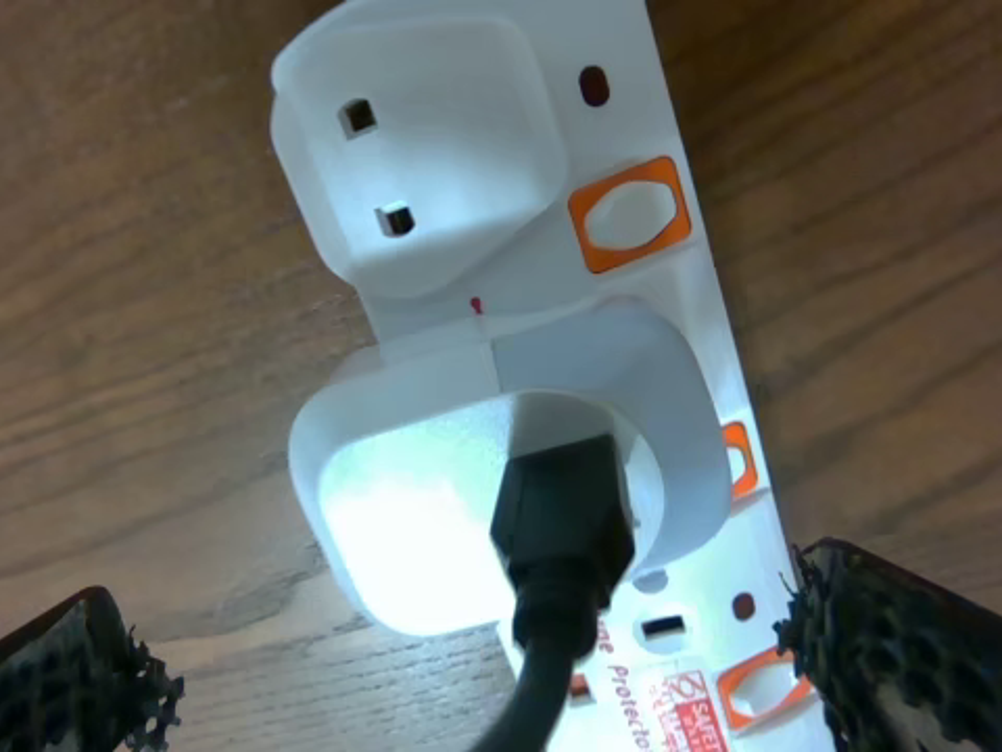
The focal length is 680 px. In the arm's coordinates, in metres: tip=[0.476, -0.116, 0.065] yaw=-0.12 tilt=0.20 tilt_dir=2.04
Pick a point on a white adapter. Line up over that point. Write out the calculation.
White adapter: at (476, 128)
Going straight down, the gripper lands at: (454, 544)
Offset right in the image ≈ 0.002 m
Offset up in the image ≈ 0.068 m
Image right, in the arm's axes = (cos(yaw), sin(yaw)) = (cos(-0.12), sin(-0.12)) = (0.993, -0.120)
Image up, in the arm's axes = (-sin(yaw), cos(yaw)) = (0.120, 0.993)
Move = offset right · image right + offset up · image up = 0.002 · (0.993, -0.120) + 0.068 · (0.120, 0.993) = (0.010, 0.067) m
New position = tip + move = (0.476, -0.116) + (0.010, 0.067) = (0.486, -0.049) m
Length of the move = √(0.010² + 0.067²) = 0.068 m
Lined up already (within 0.02 m)? 0.068 ≥ 0.02, so no
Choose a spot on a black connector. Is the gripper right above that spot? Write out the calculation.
Black connector: at (560, 531)
Going straight down, the gripper lands at: (454, 544)
Offset right in the image ≈ 0.016 m
Offset up in the image ≈ 0.021 m
Image right, in the arm's axes = (cos(yaw), sin(yaw)) = (cos(-0.12), sin(-0.12)) = (0.993, -0.120)
Image up, in the arm's axes = (-sin(yaw), cos(yaw)) = (0.120, 0.993)
Move = offset right · image right + offset up · image up = 0.016 · (0.993, -0.120) + 0.021 · (0.120, 0.993) = (0.018, 0.019) m
New position = tip + move = (0.476, -0.116) + (0.018, 0.019) = (0.494, -0.097) m
Length of the move = √(0.018² + 0.019²) = 0.026 m
Lined up (within 0.02 m)? 0.026 ≥ 0.02, so no
